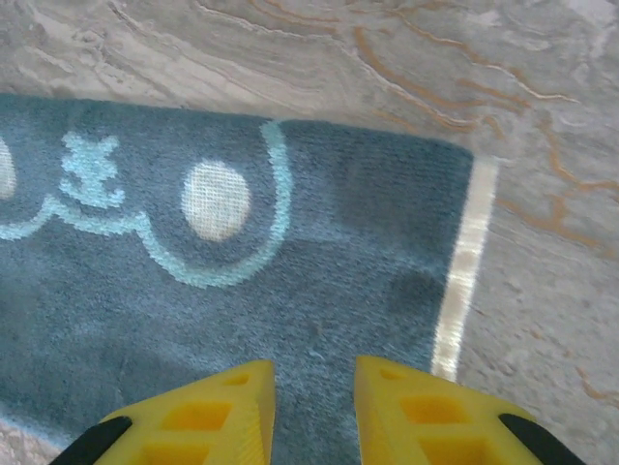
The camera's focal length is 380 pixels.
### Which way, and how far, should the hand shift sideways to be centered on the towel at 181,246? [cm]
left: 4.5

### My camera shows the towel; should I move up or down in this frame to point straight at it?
up

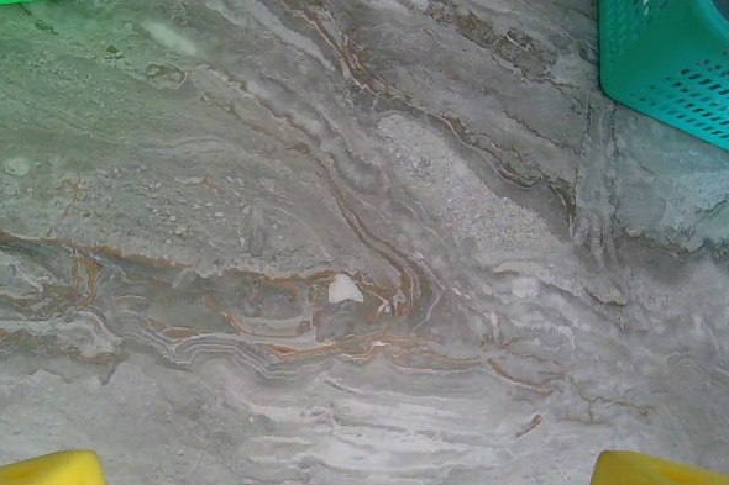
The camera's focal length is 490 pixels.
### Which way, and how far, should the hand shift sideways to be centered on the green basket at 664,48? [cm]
right: 22.3

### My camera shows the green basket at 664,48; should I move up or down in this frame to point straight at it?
up

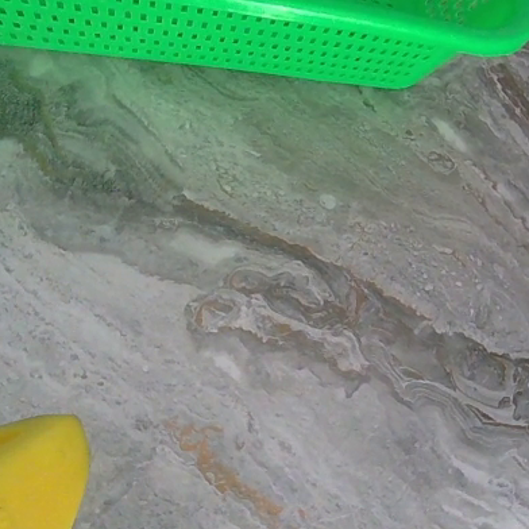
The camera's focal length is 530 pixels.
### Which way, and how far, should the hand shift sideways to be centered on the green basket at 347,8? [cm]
left: 0.2

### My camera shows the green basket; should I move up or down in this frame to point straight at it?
up

